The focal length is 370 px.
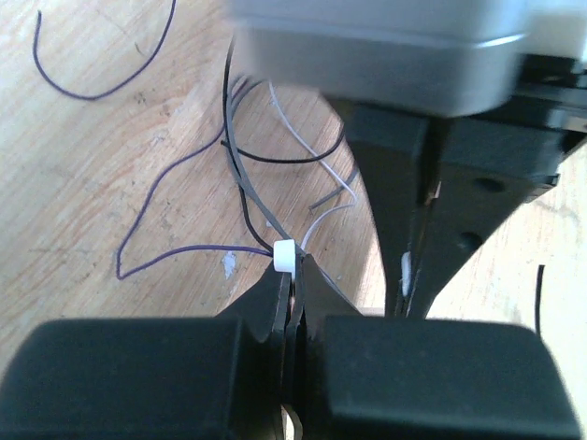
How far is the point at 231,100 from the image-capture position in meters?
0.259

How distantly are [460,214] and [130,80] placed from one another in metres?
0.237

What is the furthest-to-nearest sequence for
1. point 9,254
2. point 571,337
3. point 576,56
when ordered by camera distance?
point 571,337
point 9,254
point 576,56

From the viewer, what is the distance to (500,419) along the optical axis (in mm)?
29

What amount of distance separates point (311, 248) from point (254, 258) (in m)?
0.036

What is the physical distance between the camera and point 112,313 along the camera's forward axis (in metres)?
0.194

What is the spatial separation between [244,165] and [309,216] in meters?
0.054

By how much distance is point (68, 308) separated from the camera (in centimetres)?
19.2

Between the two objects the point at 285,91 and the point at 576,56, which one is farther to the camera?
the point at 285,91

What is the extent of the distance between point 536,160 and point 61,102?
267 mm

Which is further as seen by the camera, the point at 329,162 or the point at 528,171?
the point at 329,162

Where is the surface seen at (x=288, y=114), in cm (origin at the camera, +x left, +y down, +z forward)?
(0.4, -7.6, 26.2)

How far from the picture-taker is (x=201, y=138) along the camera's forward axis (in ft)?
0.798

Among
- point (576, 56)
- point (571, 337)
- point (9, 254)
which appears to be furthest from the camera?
point (571, 337)

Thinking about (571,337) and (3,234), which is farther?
(571,337)

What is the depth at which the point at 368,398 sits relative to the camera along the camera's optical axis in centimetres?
3.0

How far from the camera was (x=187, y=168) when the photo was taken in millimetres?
234

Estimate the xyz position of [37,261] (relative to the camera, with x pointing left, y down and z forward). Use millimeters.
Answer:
(141, 23, 198)

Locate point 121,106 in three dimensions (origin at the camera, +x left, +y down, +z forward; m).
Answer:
(0.115, -0.076, 0.243)

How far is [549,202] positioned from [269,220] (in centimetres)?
21.0

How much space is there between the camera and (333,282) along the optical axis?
0.219 metres

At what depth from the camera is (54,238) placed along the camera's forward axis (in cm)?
20.4

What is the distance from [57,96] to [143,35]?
0.077m
